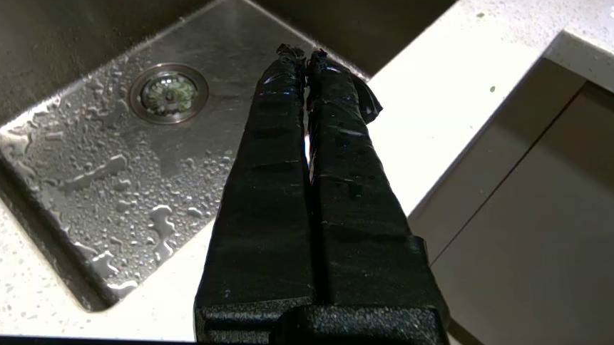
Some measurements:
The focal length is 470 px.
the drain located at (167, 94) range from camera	0.677 m
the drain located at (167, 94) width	0.114 m
